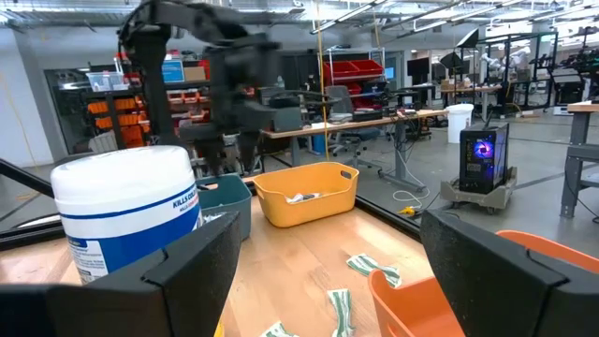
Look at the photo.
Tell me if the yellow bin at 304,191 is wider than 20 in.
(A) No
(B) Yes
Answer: (A)
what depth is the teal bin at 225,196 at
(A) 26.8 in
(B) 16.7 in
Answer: (A)
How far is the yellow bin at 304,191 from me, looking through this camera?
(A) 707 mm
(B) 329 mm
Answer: (A)
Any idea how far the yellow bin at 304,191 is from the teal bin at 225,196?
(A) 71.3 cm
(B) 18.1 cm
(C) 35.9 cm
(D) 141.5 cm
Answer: (B)
